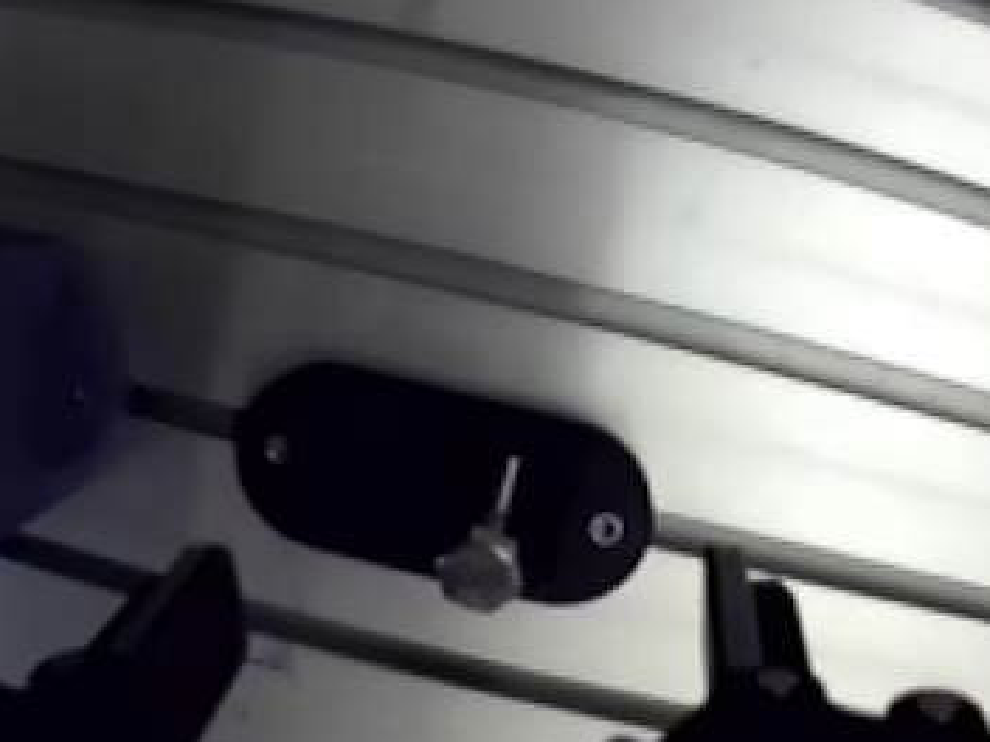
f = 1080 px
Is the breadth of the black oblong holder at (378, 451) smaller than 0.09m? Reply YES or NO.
YES.
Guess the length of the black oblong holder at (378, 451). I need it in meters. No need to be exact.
Around 0.10m.
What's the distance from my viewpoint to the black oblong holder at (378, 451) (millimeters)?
Around 250mm.
